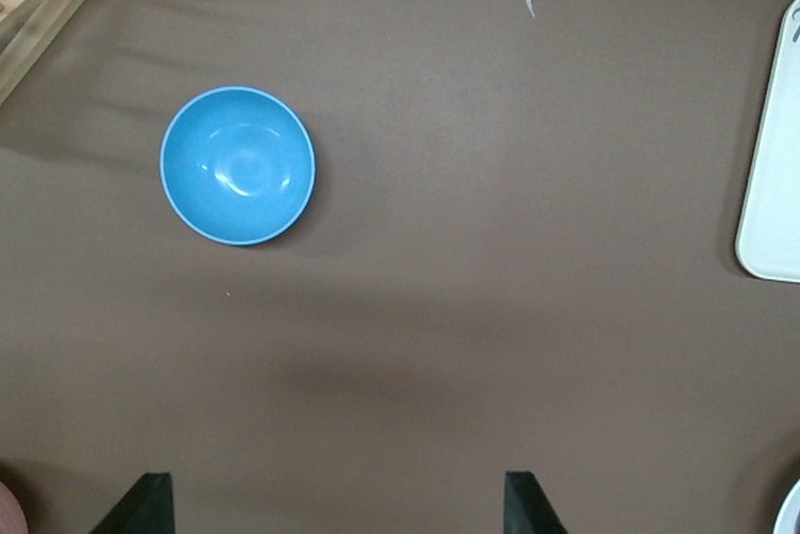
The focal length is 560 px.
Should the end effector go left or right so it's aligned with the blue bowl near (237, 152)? Left, I think.
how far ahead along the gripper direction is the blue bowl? 367mm or so.
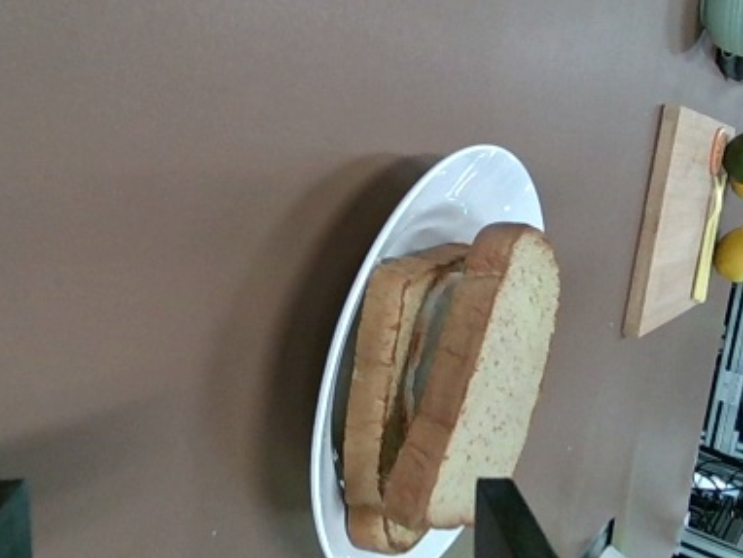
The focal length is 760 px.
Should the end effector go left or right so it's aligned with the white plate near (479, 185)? Right, I think.
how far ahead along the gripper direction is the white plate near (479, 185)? 217mm or so.
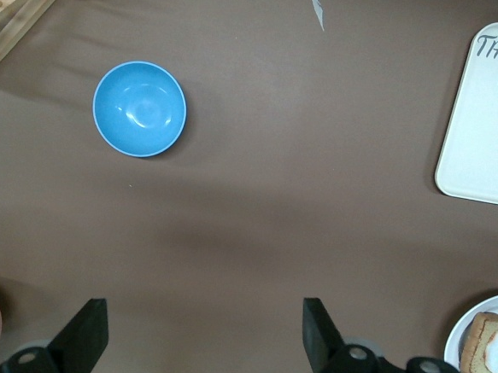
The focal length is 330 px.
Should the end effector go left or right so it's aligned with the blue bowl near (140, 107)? Left, I think.
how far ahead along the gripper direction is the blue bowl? 358mm or so.
